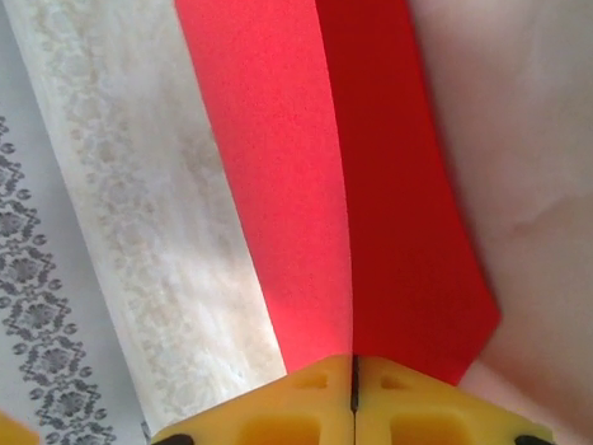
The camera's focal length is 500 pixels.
My fingers vs the red paper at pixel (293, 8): how far apart, left to right?
Left by 0.013 m
How far forward along the gripper's axis does the red paper sit relative to the gripper's fingertips?
0.038 m
For the gripper to line up with the red paper, what vertical move in the gripper's frame is needed?
Up by 0.062 m
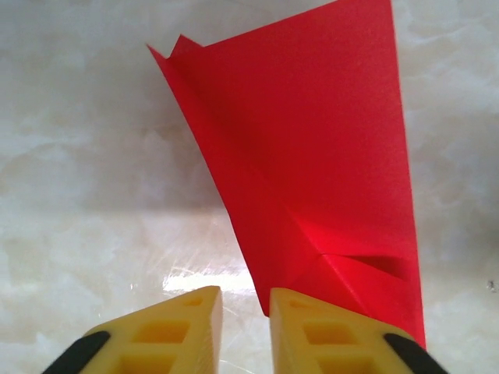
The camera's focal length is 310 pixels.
My fingers vs the red paper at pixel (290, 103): how far apart, left to right?
Right by 0.017 m
How far forward along the gripper's axis does the red paper sit relative to the gripper's fingertips?
0.055 m
For the gripper to line up with the red paper, what vertical move in the gripper's frame is needed?
Up by 0.049 m
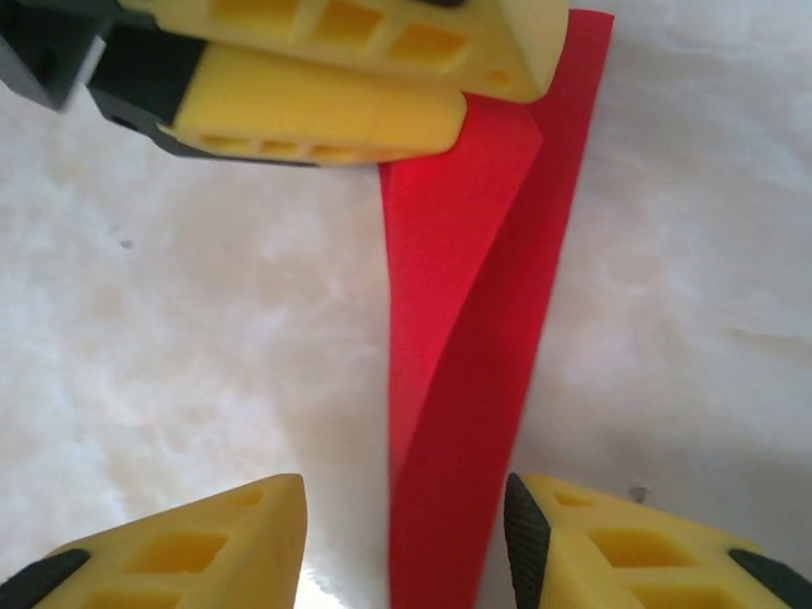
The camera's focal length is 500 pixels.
My fingers vs the red paper at pixel (475, 215): how far apart, left to right?
Right by 0.014 m
How far forward along the gripper's axis does the red paper at pixel (475, 215) sit relative to the gripper's fingertips?
0.035 m
For the gripper to line up with the red paper at pixel (475, 215), what vertical move in the gripper's frame is needed?
Up by 0.045 m
